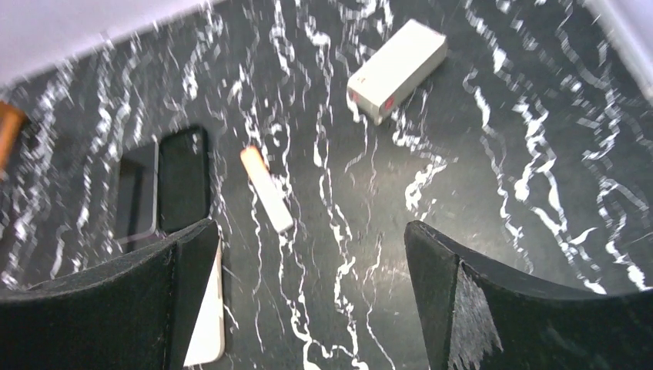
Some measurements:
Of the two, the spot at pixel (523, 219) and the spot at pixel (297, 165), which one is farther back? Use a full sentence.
Of the spot at pixel (523, 219) and the spot at pixel (297, 165), the one sitting further away is the spot at pixel (297, 165).
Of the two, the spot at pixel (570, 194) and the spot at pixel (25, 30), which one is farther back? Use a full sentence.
Of the spot at pixel (570, 194) and the spot at pixel (25, 30), the one sitting further away is the spot at pixel (25, 30).
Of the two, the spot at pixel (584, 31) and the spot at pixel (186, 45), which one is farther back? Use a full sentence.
Of the spot at pixel (584, 31) and the spot at pixel (186, 45), the one sitting further away is the spot at pixel (186, 45).
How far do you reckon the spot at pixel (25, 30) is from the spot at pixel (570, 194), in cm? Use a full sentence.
The actual distance between the spot at pixel (25, 30) and the spot at pixel (570, 194) is close to 91 cm.
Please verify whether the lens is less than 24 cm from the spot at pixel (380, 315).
nope
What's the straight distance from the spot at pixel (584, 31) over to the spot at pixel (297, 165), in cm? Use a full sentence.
As the crow flies, the spot at pixel (584, 31) to the spot at pixel (297, 165) is 36 cm.
